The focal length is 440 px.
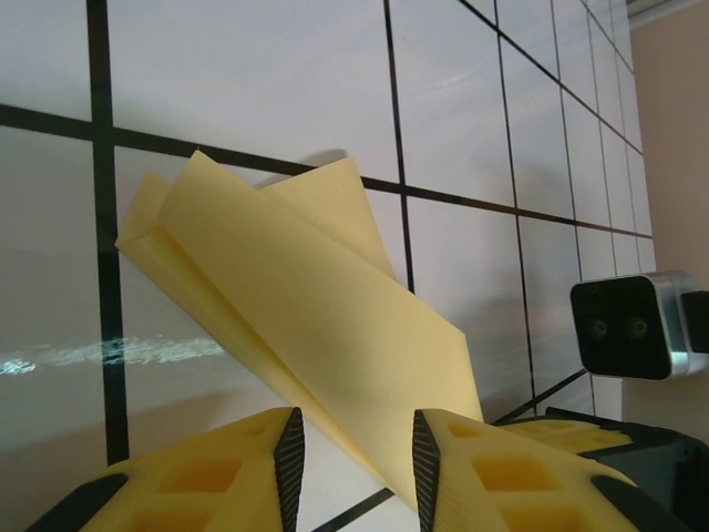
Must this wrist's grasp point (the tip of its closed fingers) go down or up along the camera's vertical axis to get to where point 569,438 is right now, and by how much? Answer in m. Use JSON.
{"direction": "down", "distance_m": 0.024}

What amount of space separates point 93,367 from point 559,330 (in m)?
0.252

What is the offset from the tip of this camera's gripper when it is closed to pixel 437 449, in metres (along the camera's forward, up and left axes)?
(-0.021, 0.004, -0.013)

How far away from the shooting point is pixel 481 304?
0.639 feet

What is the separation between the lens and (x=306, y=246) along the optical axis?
0.113 m

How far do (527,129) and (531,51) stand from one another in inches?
2.27

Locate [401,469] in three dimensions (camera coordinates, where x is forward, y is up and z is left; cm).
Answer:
(13.0, -6.0, -1.5)

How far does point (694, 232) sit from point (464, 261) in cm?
51.8

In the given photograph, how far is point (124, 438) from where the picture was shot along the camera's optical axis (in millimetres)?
85

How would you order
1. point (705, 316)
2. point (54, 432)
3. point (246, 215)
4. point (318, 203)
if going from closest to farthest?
point (54, 432)
point (246, 215)
point (318, 203)
point (705, 316)

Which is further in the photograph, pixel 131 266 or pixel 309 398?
pixel 309 398

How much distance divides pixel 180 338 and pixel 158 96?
54 millimetres

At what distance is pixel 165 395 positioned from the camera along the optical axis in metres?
0.092

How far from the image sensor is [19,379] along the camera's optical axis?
0.244ft

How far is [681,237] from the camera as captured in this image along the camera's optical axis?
545mm

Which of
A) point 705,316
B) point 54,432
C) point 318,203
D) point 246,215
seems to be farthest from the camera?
point 705,316

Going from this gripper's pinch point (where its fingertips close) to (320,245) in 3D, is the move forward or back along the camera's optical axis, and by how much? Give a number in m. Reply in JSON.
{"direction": "forward", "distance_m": 0.022}

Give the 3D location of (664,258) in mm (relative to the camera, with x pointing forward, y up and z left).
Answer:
(552, 12, -396)

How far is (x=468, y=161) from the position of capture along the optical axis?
198 millimetres

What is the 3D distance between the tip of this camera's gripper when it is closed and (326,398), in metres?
0.025

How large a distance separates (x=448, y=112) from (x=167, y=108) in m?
0.127

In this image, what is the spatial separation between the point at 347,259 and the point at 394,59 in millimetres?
90

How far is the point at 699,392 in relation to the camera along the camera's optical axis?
6.39 inches

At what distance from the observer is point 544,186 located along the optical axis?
267 mm

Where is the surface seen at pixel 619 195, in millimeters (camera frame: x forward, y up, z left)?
(413, 69, -254)

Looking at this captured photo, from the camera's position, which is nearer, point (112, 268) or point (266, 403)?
point (112, 268)
